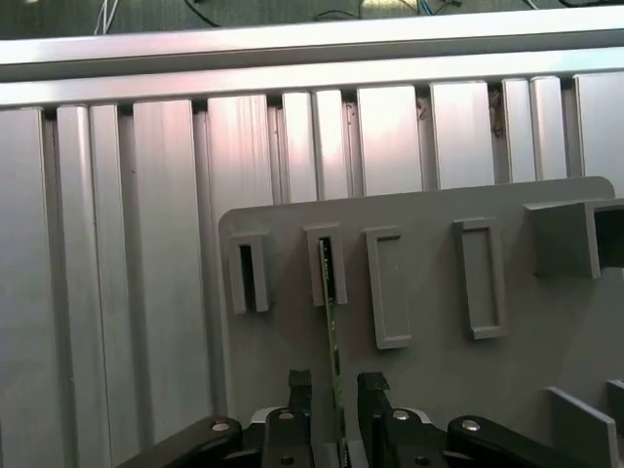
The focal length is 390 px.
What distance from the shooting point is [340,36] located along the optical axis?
0.204 metres

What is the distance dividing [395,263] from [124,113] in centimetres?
16.4

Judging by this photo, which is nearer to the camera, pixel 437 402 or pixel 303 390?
pixel 303 390

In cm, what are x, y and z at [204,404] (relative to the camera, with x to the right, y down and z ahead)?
(-5.6, 8.6, 20.1)

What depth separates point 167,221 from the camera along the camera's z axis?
0.203 metres

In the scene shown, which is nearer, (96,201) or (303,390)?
(303,390)

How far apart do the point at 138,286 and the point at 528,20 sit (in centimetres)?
25.2

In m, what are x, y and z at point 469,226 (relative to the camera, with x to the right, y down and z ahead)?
(0.077, -0.006, 0.187)

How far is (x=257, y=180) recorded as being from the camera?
0.669 ft

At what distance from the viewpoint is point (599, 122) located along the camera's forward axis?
0.207 meters

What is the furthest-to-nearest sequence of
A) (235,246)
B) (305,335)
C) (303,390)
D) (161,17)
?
(161,17) → (305,335) → (235,246) → (303,390)

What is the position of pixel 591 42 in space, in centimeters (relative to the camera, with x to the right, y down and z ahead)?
(15.4, -10.8, 21.0)

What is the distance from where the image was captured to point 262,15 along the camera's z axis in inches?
41.09

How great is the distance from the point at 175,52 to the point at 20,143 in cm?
9.5

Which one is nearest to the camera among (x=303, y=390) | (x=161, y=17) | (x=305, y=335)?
(x=303, y=390)

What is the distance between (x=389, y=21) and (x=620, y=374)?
0.221m

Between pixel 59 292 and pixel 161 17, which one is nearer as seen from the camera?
pixel 59 292

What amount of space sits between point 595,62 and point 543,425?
0.195 meters

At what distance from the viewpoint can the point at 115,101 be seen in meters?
0.204

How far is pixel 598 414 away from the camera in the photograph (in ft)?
0.546

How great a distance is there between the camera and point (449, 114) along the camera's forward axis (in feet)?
0.676

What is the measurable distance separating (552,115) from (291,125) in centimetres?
14.1

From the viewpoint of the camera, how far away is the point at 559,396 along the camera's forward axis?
7.42 inches
